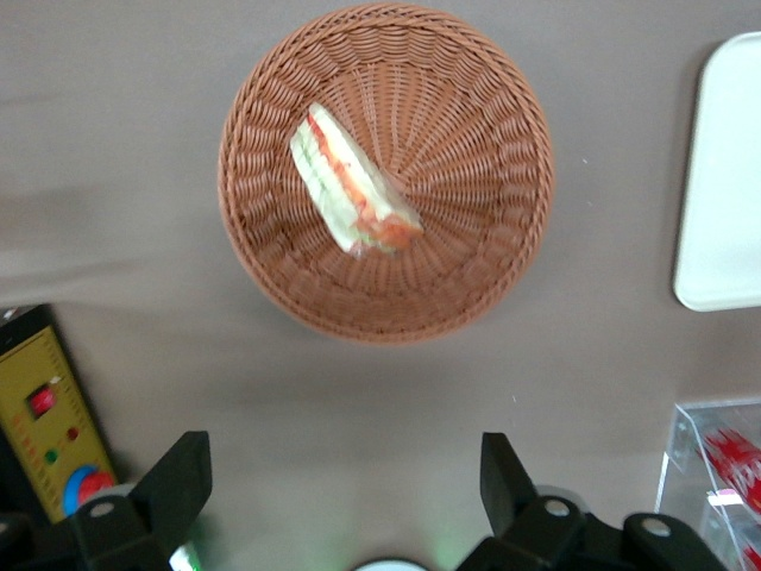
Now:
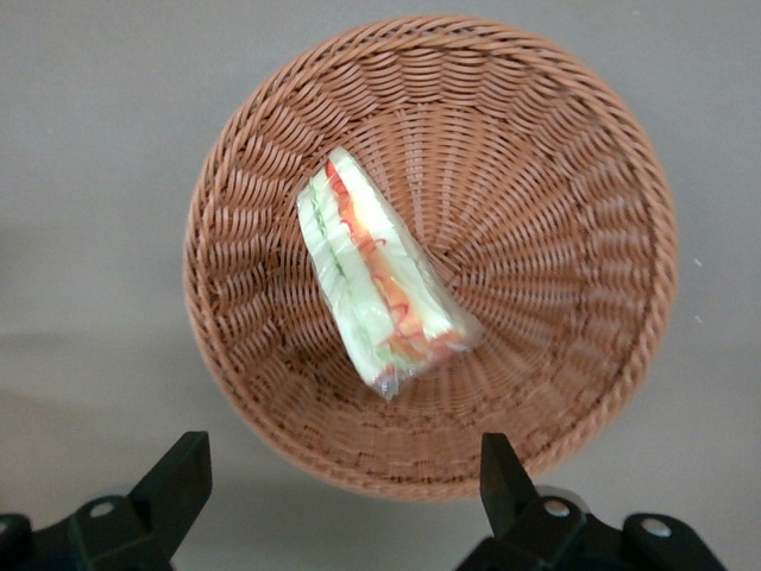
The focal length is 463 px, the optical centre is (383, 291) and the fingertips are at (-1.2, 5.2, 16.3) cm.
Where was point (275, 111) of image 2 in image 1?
[268, 82]
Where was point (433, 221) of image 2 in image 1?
[387, 149]
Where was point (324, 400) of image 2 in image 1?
[325, 286]
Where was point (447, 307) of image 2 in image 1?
[394, 203]
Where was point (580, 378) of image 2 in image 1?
[501, 251]
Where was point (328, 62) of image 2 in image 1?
[300, 44]
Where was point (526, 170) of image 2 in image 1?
[449, 105]
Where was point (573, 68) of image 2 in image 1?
[467, 31]
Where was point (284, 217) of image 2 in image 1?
[282, 156]
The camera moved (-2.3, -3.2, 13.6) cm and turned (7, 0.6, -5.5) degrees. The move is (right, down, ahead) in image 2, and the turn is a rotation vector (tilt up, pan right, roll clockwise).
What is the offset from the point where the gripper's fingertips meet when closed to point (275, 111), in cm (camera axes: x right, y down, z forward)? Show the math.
In image 1: (268, 82)
Lens distortion: small, but the shift is too small to rely on once the turn is undone
Estimated depth ≈ 25.7 cm
Right of the camera ≈ -6.1 cm
Down from the camera ≈ -10.1 cm
From the fingertips = (right, down, depth) − fingertips = (-6.1, -10.1, 25.7) − (-1.2, 5.2, 16.3) = (-4.9, -15.3, 9.4) cm
Between the fingers? no
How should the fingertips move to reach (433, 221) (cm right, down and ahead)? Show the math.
In image 1: (387, 149)
Lens distortion: small
Without the rotation = (387, 149) rotated by (-7, -0.6, 5.5) degrees = (393, 210)
Shift in x = 393 − 433 = -40 px
Pixels from centre = 393 − 383 = 10 px
Depth = (focal length × move right − pixels from centre × move ahead) / shift = (463 × (-2.3) − 10 × 13.6) / (-40) = (-1064.9 − 136) / (-40) = -1200.9 / (-40) = 30.0 cm
Right of the camera = (x − centre x) × depth / focal length = (433 − 383) × 30.0 / 463 = 3.2 cm
Down from the camera = (y − centre y) × depth / focal length = (221 − 291) × 30.0 / 463 = -4.5 cm
From the fingertips = (right, down, depth) − fingertips = (3.2, -4.5, 30.0) − (-1.2, 5.2, 16.3) = (4.4, -9.7, 13.7) cm
Between the fingers? no
